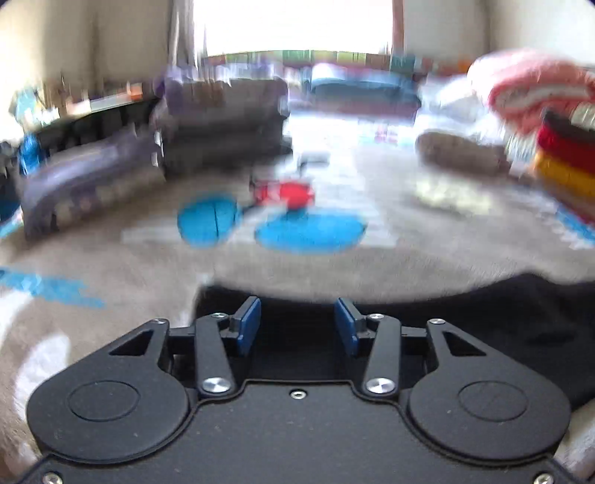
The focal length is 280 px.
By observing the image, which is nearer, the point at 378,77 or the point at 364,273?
the point at 364,273

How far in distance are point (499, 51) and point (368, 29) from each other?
0.949 m

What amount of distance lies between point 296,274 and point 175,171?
0.344 metres

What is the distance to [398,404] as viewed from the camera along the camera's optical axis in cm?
5.4

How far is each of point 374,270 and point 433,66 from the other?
1.792m

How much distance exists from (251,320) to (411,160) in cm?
51.5

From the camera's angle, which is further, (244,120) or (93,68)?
(93,68)

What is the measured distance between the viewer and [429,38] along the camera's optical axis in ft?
4.269

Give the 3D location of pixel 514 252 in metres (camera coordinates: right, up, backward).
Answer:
(0.242, -0.013, -0.245)

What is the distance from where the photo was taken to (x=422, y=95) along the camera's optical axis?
1154 mm

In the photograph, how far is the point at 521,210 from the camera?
336mm

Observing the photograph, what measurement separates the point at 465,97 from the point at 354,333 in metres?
1.411

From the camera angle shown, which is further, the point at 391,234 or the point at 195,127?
the point at 195,127

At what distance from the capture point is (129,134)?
400 mm

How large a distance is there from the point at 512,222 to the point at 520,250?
78 mm

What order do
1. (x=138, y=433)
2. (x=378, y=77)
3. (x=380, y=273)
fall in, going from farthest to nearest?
(x=378, y=77)
(x=380, y=273)
(x=138, y=433)

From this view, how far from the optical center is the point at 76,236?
0.277 m

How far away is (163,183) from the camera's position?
421 millimetres

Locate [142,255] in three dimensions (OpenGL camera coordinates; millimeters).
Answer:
(-155, -14, -244)

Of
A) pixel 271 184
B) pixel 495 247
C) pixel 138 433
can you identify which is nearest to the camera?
pixel 138 433

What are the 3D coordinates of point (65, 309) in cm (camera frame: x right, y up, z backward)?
(-20.5, -6.0, -17.3)

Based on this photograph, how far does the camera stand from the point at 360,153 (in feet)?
1.780

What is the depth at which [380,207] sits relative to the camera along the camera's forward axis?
0.327 m
